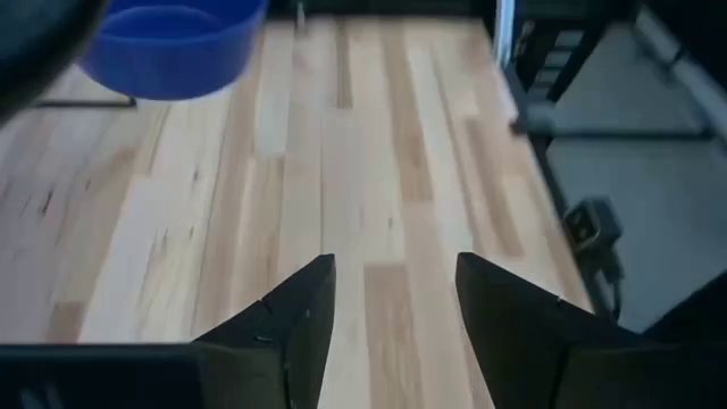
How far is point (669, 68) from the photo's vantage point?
2.16 meters

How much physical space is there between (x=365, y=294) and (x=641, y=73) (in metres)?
2.52

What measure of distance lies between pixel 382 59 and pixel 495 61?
0.19 meters

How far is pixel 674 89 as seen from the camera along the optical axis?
205.7cm

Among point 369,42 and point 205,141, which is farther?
point 369,42

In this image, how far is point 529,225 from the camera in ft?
1.42

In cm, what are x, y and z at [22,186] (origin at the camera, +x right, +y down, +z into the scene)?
(-39.4, -2.5, 41.6)

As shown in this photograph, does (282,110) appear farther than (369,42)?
No

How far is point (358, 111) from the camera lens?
516 mm

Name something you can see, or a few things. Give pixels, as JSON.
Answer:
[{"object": "held bowl", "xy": [170, 46]}]

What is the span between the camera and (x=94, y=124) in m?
0.47

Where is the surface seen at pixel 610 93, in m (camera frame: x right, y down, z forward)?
(1.334, -0.626, 1.988)

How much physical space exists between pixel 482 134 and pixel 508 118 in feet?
0.19

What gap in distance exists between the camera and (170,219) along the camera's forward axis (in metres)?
0.41

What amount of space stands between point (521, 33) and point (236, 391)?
0.79 m

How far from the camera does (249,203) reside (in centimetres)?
42.4

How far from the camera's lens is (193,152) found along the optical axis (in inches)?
18.03
